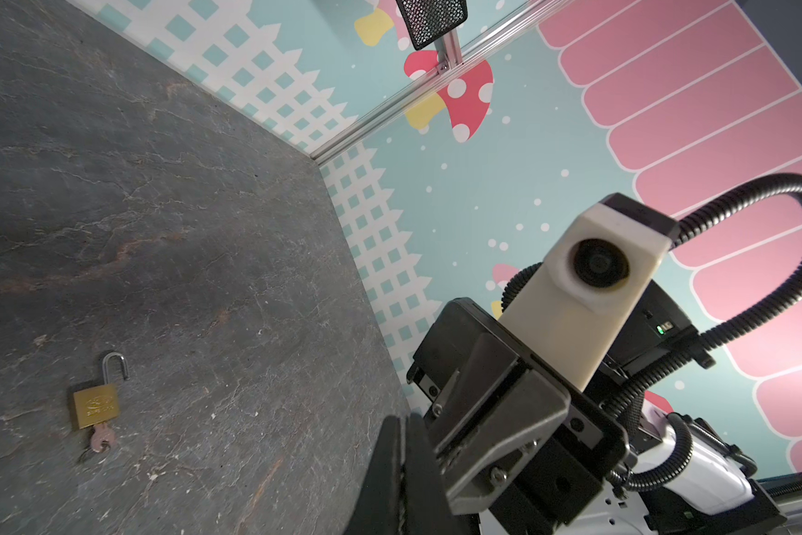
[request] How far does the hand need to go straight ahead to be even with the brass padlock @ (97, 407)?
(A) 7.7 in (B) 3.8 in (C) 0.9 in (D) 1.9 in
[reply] B
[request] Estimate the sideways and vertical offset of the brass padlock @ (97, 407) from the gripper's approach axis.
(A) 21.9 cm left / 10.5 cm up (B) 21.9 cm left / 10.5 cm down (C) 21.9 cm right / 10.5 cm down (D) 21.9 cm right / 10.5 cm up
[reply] B
